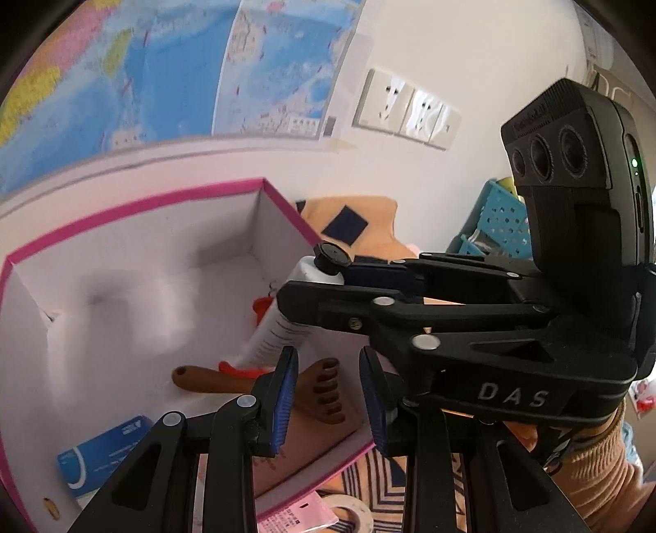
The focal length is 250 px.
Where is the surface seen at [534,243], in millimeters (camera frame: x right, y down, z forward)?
(111, -25, 102)

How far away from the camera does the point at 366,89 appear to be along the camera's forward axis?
24.3 cm

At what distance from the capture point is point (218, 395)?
18.9 centimetres

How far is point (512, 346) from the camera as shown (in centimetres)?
5.6

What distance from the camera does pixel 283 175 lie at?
28.9 centimetres

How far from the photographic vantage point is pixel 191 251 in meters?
0.243

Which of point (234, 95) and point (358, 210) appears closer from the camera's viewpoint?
point (234, 95)

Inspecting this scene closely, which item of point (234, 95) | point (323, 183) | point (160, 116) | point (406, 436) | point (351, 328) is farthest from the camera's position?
point (323, 183)

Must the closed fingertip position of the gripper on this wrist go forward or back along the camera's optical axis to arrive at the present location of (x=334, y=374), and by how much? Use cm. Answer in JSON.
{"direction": "forward", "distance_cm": 8.0}

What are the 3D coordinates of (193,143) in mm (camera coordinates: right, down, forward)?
(-136, -145, 196)

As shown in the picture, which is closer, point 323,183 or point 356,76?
point 356,76

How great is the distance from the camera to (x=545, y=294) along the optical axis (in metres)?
0.079

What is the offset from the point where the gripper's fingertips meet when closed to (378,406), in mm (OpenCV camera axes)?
(17, 6, -51)

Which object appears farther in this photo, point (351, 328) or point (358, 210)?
point (358, 210)

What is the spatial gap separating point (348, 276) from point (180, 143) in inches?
8.50

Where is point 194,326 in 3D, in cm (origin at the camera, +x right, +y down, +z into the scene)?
(-13.2, 3.7, 22.2)

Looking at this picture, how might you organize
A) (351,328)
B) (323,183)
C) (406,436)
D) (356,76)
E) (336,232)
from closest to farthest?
1. (406,436)
2. (351,328)
3. (356,76)
4. (323,183)
5. (336,232)

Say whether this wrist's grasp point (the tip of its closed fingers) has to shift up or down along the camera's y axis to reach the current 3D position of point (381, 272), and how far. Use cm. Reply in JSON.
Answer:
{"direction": "up", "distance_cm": 4.3}

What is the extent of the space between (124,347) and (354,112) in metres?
0.372

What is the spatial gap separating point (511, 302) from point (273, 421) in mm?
109

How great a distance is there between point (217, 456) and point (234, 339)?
18.7 centimetres

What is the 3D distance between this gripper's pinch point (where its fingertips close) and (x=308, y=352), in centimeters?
11.2

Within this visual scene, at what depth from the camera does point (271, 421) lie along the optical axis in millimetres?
71

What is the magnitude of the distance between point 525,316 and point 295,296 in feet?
0.288

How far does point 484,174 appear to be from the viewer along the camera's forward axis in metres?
0.574

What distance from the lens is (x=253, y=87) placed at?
7.24 inches

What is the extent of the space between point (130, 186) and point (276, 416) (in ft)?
0.846
